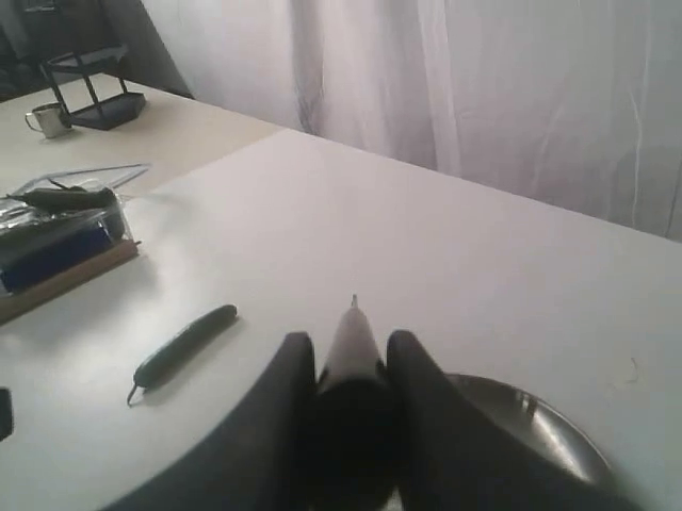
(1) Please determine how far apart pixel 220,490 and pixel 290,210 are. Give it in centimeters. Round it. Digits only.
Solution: 87
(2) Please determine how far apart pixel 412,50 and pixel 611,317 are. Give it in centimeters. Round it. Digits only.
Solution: 57
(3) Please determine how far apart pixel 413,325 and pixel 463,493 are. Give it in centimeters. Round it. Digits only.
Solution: 57
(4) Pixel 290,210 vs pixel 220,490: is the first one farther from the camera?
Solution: Yes
